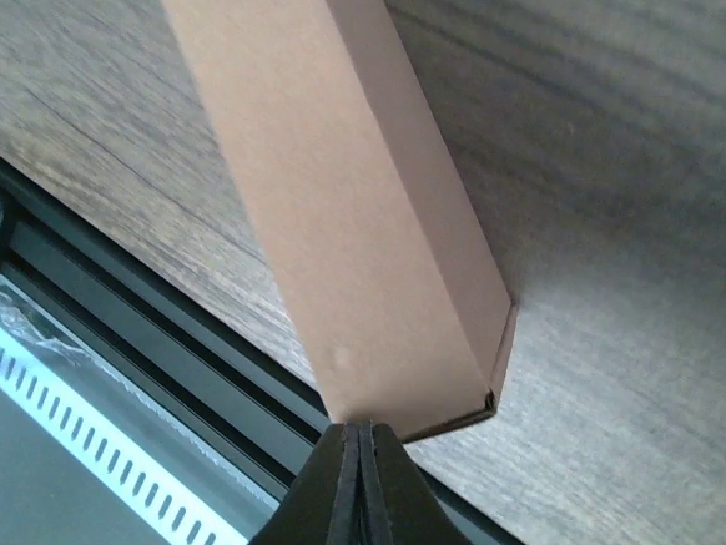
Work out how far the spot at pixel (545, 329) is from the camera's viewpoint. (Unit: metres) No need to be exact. Approximately 0.21 metres.
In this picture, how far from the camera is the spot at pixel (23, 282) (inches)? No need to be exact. Roughly 12 inches from the viewpoint.
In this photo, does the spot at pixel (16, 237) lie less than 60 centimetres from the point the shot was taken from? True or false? true
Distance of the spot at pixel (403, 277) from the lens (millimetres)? It's 100 millimetres away.
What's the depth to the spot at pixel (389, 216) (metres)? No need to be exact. Somewhere near 0.10 metres.
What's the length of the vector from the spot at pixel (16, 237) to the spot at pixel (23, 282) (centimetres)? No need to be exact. Roughly 3 centimetres.
